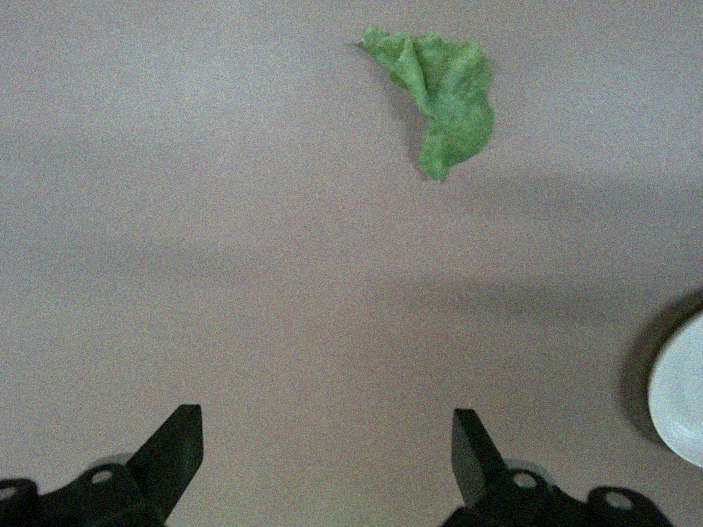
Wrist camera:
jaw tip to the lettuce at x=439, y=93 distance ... 26.4 centimetres
